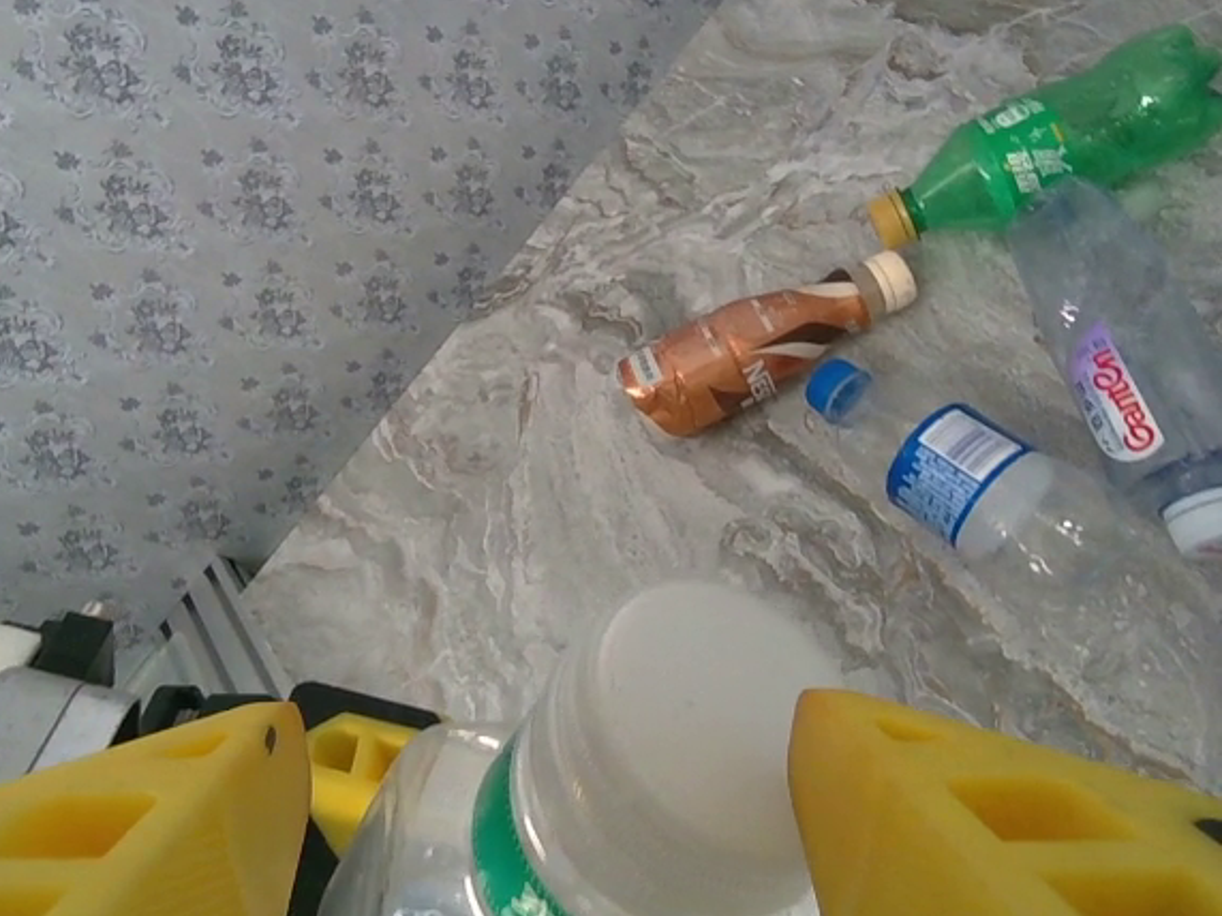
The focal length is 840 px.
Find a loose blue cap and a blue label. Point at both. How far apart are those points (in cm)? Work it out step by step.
Loose blue cap: at (837, 388), depth ≈ 42.1 cm
Blue label: at (976, 484), depth ≈ 34.7 cm
Gap in the image plane ≈ 5.4 cm
Depth gap = 42.1 - 34.7 = 7.4 cm
Total distance = √(gap in the image plane² + depth gap²) = √(5.4² + 7.4²) = 9.2 cm
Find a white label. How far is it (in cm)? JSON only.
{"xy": [1116, 367], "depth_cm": 34.4}
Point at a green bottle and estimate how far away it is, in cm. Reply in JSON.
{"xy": [1073, 120], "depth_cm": 40.0}
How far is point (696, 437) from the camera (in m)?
0.50
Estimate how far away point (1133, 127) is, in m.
0.40
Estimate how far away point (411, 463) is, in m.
0.62
